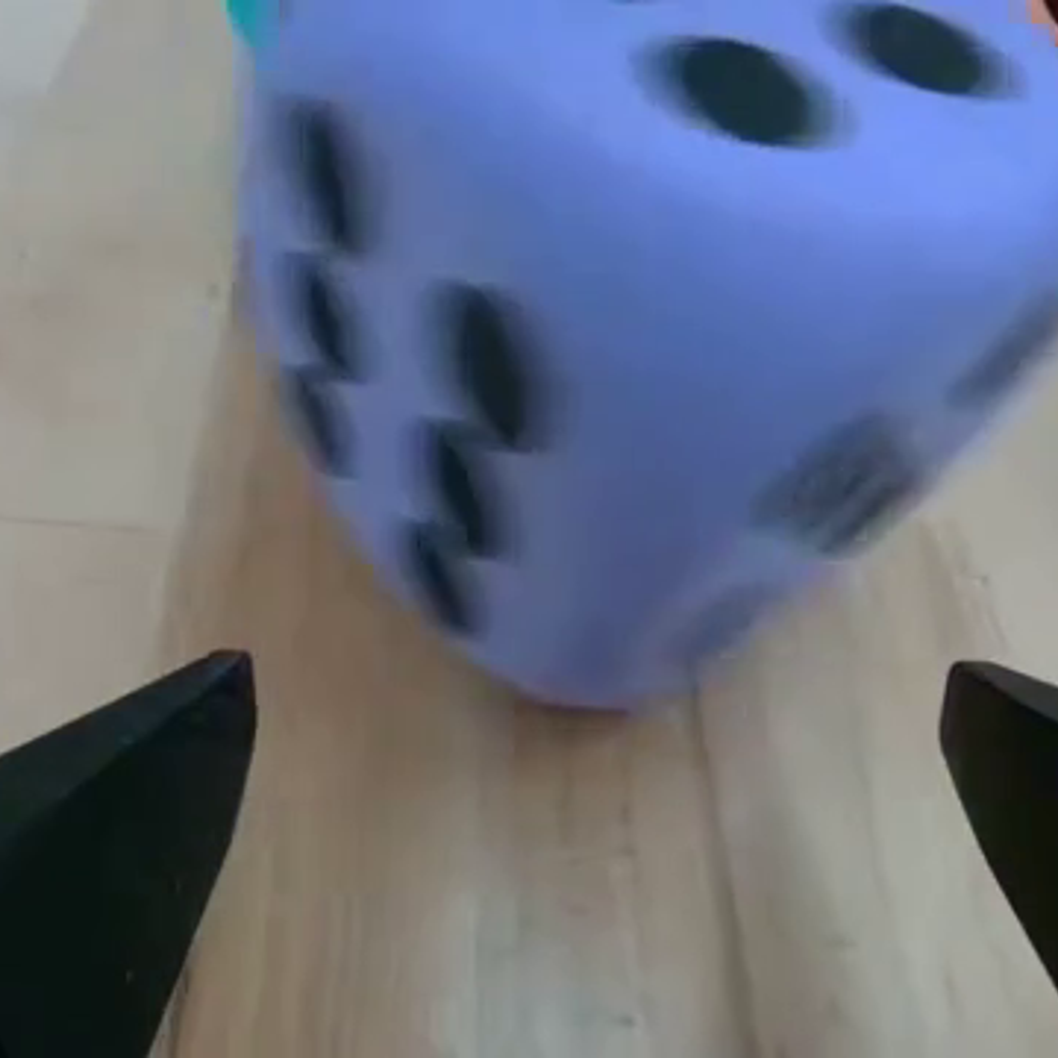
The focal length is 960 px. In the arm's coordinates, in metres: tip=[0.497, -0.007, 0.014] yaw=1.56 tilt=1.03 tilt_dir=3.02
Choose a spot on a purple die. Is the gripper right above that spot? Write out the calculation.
Purple die: pixel (680, 245)
Where the gripper would land: (560, 782)
Error right in the picture: about -0.001 m
Error up in the picture: about 0.026 m
Picture right, in the arm's axes = (cos(yaw), sin(yaw)) = (cos(1.56), sin(1.56)) = (0.011, 1.000)
Picture up, in the arm's axes = (-sin(yaw), cos(yaw)) = (-1.000, 0.011)
Move = error right * picture right + error up * picture up = -0.001 * (0.011, 1.000) + 0.026 * (-1.000, 0.011) = (-0.026, -0.001) m
Target = tip + move = (0.497, -0.007) + (-0.026, -0.001) = (0.471, -0.008) m
Distance to move = sqrt((-0.026)^2 + (-0.001)^2) = 0.026 m
Lined up (within 0.02 m)? 0.026 >= 0.02, so no
